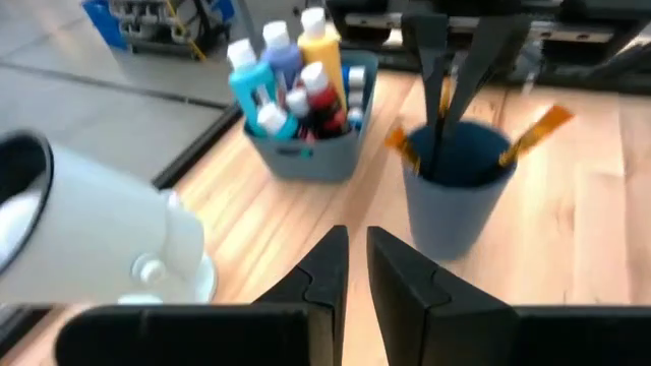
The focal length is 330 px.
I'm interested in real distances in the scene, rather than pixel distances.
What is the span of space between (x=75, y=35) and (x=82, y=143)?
7.836 ft

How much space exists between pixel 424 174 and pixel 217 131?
14.17 inches

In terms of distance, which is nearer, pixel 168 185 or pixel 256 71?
pixel 256 71

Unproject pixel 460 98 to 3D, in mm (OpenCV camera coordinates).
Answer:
(85, -56, 210)

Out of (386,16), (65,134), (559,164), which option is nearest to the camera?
(386,16)

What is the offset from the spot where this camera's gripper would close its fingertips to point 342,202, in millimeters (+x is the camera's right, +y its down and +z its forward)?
(7, 1, 288)

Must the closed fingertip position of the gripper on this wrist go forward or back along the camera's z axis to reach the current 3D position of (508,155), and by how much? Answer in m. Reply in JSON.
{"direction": "forward", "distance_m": 0.128}

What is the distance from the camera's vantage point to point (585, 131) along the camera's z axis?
417 millimetres

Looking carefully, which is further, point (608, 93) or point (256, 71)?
point (608, 93)

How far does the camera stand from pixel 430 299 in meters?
0.060

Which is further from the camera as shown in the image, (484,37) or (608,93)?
(608,93)

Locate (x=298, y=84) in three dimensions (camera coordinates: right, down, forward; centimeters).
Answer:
(-3.5, -12.1, 39.3)

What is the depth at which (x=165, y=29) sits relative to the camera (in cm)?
273.5

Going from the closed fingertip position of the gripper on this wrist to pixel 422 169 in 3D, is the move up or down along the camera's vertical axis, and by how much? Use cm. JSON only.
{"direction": "up", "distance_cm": 3.3}

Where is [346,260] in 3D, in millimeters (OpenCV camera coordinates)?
(5, 20, 88)

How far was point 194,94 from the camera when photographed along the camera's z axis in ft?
7.874

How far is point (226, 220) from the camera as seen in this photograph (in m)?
0.407

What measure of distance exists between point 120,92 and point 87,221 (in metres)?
2.932

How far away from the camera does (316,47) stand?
38.8cm

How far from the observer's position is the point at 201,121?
2.139 m

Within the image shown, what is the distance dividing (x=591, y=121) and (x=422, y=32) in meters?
0.358

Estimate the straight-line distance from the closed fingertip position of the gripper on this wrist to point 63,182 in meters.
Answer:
0.181

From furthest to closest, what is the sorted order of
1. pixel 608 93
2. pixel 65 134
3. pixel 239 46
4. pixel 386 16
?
pixel 65 134 → pixel 608 93 → pixel 239 46 → pixel 386 16

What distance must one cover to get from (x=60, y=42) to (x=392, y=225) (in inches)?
184.93

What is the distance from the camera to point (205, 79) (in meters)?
2.521

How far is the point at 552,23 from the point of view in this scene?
201 mm
